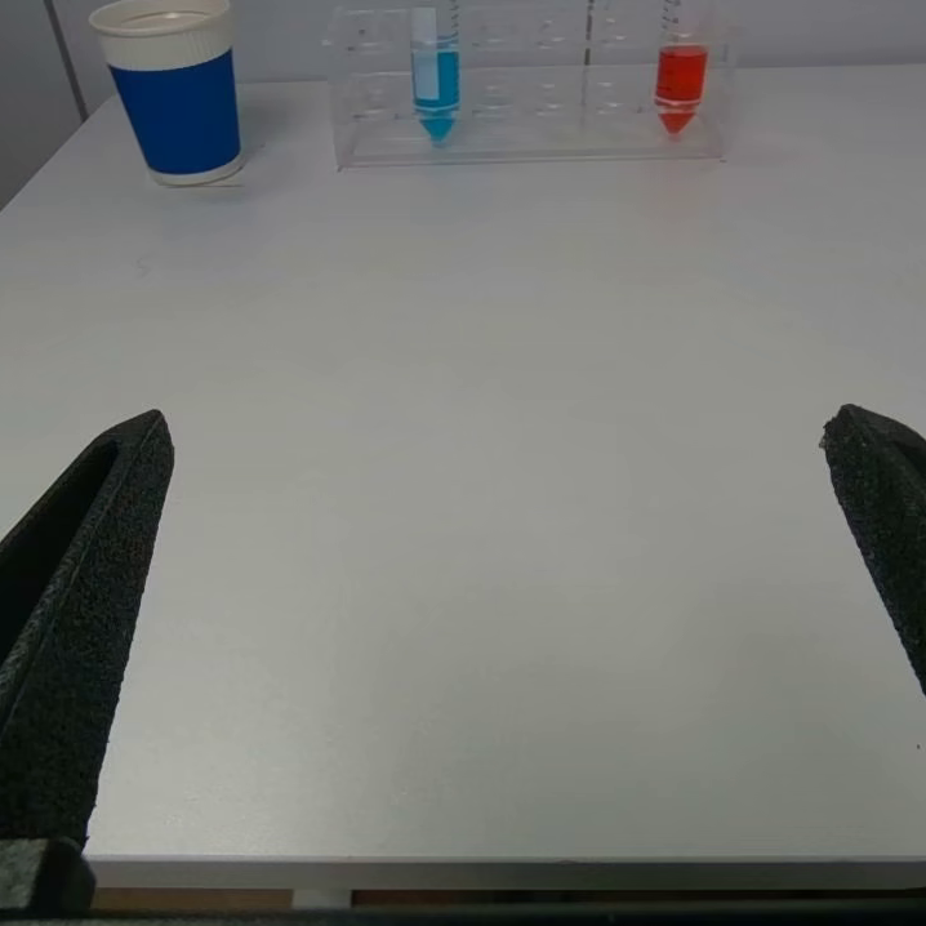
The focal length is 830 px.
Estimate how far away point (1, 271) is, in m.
0.445
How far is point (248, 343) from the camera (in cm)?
38.4
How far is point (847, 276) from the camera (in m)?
0.403
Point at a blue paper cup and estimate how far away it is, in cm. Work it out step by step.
Pixel: (185, 120)
Edge pixels: (120, 95), (235, 87)
Apparent size = √((235 − 120)² + (95 − 87)²) = 115 px
True size ≈ 6.5 cm
Distance from the camera = focal length × true size ÷ apparent size = 830 × 6.5 ÷ 115 = 46.9 cm
